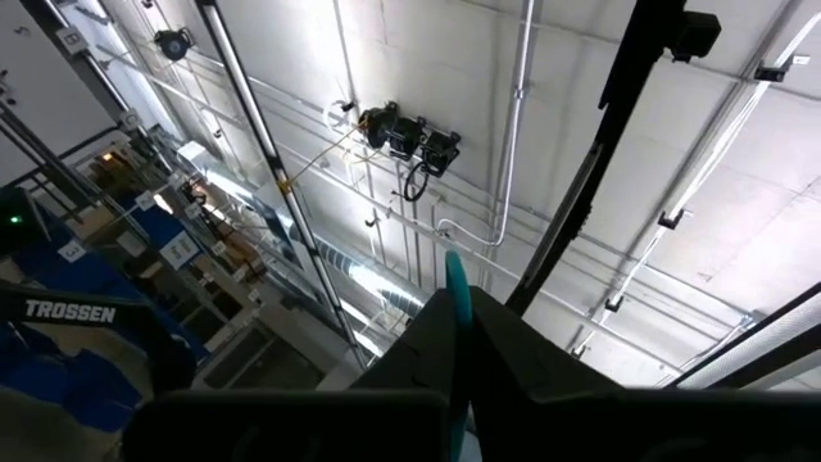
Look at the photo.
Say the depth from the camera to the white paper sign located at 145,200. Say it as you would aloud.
Two thousand six hundred fifty-five millimetres
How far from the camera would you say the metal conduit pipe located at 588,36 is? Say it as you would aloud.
One thousand eight hundred fifty-three millimetres
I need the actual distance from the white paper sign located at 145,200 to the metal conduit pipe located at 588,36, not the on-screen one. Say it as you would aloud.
Two thousand seven hundred one millimetres
